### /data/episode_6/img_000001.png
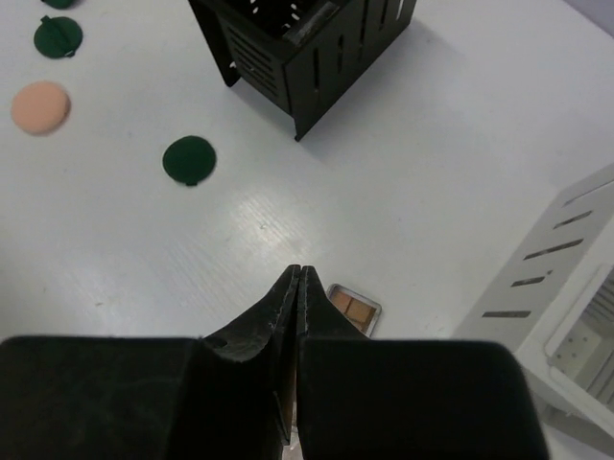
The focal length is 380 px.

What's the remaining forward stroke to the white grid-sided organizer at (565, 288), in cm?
about 3.7 cm
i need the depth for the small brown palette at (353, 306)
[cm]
about 33.9 cm
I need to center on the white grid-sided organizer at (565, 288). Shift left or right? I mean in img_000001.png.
right
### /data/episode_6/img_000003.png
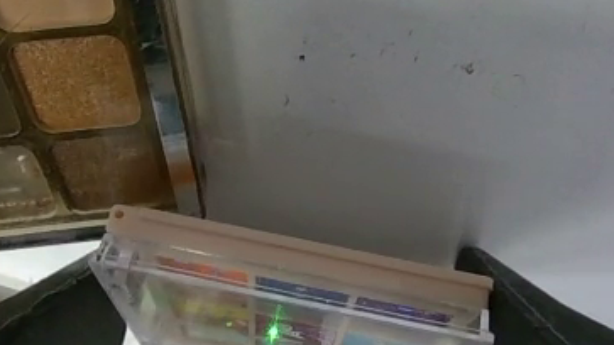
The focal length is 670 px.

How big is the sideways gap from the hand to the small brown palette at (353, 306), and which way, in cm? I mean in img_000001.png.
right by 3.9 cm
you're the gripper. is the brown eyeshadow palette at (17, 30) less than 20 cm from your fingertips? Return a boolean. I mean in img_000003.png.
true
